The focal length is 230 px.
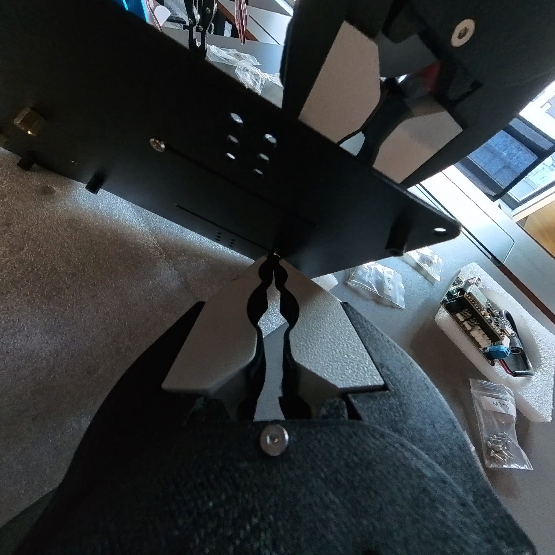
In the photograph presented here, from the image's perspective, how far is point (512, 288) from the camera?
0.305m

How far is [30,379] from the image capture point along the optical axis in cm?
10.9

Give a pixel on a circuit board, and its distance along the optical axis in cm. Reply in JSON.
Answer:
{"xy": [468, 324], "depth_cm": 21.0}

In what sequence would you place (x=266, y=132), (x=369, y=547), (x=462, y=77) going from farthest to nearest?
(x=462, y=77)
(x=266, y=132)
(x=369, y=547)

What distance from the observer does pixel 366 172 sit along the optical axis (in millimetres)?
62

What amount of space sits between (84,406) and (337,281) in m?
0.180

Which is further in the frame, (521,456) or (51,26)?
(521,456)

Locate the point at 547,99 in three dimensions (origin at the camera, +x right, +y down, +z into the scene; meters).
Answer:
(2.435, -1.604, 2.099)

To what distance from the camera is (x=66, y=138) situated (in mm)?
103

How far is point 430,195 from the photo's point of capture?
35.2cm

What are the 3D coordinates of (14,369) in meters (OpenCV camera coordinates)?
(-0.123, 0.043, 0.109)

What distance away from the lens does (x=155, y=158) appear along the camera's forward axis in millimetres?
90

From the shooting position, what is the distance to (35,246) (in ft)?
0.445

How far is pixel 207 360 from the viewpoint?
72mm

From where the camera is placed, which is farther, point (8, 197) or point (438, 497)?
point (8, 197)

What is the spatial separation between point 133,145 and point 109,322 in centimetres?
9.5

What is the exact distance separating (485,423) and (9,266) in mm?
340

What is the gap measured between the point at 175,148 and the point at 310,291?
0.243 ft
